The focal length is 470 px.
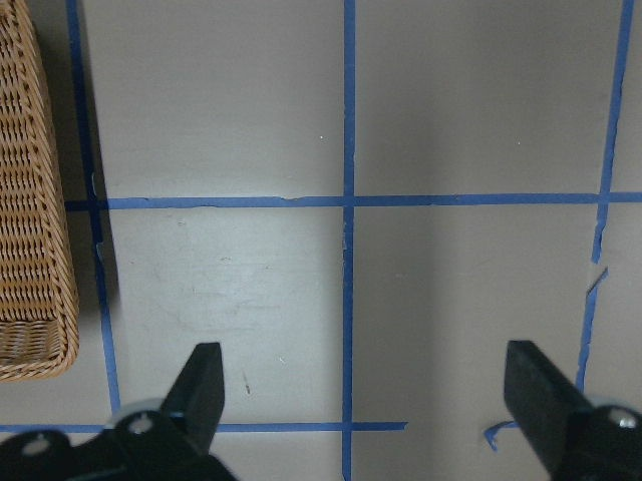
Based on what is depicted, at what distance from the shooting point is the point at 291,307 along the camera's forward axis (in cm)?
45.7

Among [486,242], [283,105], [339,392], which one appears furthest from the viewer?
[339,392]

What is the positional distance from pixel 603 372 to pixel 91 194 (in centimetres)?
52.9

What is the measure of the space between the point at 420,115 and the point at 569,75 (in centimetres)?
13.4

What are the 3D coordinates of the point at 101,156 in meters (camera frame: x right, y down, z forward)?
(-0.206, -0.074, 0.424)

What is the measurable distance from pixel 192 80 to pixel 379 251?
22.8 centimetres

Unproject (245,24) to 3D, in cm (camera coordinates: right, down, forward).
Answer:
(-7.2, -18.3, 40.0)

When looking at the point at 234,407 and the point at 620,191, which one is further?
the point at 234,407

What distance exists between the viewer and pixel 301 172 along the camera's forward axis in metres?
0.43

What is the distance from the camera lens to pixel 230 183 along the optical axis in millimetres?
430

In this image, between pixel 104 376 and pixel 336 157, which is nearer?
pixel 336 157

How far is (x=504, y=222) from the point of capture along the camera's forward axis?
440 mm

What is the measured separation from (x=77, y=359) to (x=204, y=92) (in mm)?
291

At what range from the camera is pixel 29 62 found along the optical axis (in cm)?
34.6

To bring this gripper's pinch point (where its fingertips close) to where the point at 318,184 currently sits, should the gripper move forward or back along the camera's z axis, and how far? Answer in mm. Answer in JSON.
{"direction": "forward", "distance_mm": 272}

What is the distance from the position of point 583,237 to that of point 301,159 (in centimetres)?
27.6

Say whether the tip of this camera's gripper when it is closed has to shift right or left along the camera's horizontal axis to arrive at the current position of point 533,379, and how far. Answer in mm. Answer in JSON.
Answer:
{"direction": "right", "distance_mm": 42}

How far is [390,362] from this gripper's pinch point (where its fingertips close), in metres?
0.33

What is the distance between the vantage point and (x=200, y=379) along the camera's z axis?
0.396 feet

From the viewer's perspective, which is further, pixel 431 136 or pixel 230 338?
pixel 230 338

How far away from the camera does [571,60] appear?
16.12 inches

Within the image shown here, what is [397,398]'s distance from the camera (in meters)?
0.48

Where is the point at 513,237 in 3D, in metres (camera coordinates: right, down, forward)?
(0.174, -0.001, 0.444)

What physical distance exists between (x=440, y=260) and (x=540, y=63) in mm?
194

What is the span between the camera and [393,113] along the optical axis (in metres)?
0.42

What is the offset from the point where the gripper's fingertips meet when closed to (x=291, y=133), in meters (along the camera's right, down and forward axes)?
(-0.045, -0.133, 0.261)

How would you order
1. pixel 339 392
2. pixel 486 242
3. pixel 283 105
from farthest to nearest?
pixel 339 392 > pixel 486 242 > pixel 283 105
